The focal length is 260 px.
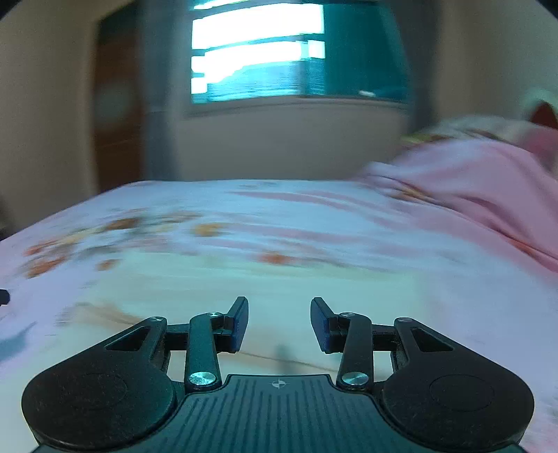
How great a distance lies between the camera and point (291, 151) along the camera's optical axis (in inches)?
62.76

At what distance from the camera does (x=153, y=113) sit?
5.094ft

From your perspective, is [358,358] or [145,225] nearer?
[358,358]

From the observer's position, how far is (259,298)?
252 mm

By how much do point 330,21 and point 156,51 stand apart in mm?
1297

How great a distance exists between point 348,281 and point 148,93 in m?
1.96

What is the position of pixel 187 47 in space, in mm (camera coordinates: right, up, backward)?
(-718, 1510, -1496)

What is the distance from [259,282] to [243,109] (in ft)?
5.32

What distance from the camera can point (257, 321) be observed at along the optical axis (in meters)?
0.22

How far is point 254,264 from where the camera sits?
1.052ft

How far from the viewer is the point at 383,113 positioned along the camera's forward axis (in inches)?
54.86

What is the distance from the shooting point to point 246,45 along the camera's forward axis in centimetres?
151.7

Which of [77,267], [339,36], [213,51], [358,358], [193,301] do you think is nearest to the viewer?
[358,358]

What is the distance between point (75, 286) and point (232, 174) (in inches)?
60.84

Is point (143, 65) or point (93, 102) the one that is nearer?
point (143, 65)

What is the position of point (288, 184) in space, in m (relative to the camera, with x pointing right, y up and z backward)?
(0.029, 0.191, -0.855)

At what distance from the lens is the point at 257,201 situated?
25.13 inches

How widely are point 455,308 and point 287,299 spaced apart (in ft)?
0.57

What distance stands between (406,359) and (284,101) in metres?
1.74

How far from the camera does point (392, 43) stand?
1.29m

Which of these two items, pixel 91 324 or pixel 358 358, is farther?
pixel 91 324

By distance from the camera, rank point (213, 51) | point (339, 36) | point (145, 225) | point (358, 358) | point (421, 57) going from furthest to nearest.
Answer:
1. point (213, 51)
2. point (339, 36)
3. point (421, 57)
4. point (145, 225)
5. point (358, 358)

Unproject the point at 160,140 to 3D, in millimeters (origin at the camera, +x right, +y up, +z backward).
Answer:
(-883, 750, -1672)
